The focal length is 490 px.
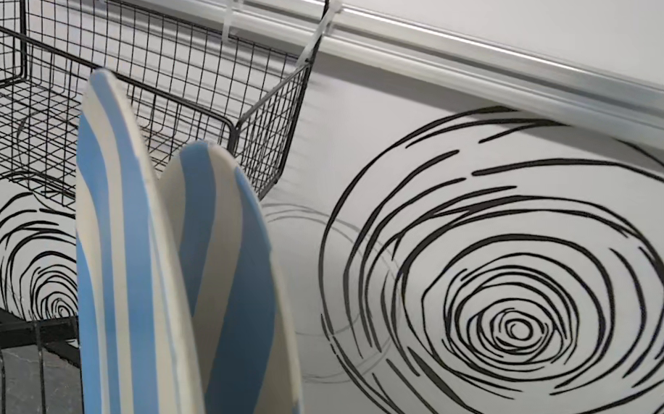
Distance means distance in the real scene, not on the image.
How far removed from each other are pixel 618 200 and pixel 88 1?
42.4 cm

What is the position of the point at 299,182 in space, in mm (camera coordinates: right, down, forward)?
(-34, -19, 444)

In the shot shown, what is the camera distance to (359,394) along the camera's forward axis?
1.653 ft

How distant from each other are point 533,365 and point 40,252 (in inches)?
21.20

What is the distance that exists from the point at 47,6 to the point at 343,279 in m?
0.351

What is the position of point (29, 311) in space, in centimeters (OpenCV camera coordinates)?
(-40.6, 13.0, 57.2)

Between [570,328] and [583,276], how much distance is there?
0.044 m

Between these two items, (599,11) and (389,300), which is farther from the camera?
(389,300)

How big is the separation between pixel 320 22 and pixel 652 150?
22.9cm

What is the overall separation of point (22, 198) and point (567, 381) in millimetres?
587

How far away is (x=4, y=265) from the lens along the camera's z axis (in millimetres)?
559

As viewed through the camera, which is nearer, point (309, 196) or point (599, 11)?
point (599, 11)

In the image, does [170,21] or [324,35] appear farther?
[170,21]

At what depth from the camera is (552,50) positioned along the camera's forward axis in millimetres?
370

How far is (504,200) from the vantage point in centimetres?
41.5

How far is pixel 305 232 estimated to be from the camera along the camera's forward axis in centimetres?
46.0

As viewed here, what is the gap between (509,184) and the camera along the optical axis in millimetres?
410

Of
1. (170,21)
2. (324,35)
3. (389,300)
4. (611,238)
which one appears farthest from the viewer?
(389,300)

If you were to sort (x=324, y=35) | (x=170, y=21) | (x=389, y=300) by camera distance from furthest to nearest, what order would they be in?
(x=389, y=300) > (x=170, y=21) > (x=324, y=35)

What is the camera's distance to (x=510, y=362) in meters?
0.459

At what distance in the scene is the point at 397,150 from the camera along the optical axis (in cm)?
41.8

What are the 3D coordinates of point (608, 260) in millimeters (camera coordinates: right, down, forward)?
(191, 40, 416)

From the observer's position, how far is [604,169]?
395 mm
